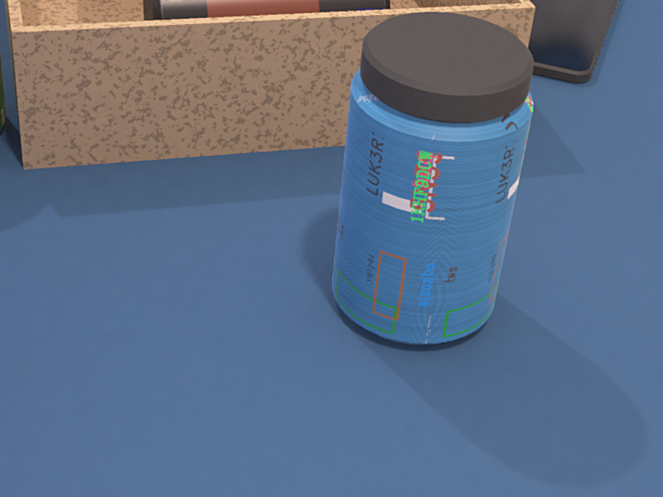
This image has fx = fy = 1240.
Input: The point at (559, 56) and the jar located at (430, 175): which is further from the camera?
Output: Given the point at (559, 56) and the jar located at (430, 175), the farther one from the lens is the point at (559, 56).
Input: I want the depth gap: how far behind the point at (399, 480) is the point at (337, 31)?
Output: The distance from the camera to the point at (337, 31) minus the distance to the point at (399, 480) comes out to 14.6 cm.
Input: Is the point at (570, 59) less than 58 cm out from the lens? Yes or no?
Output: No
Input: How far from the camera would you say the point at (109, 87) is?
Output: Measured from the camera, the point at (109, 87) is 59.6 cm away.
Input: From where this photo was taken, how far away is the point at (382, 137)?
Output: The photo places the point at (382, 137) at a depth of 46.9 cm.
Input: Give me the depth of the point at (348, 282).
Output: In camera coordinates, the point at (348, 282) has a depth of 52.0 cm.
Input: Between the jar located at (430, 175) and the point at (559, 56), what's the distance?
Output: The point at (559, 56) lies at a distance from the jar located at (430, 175) of about 29.6 cm.
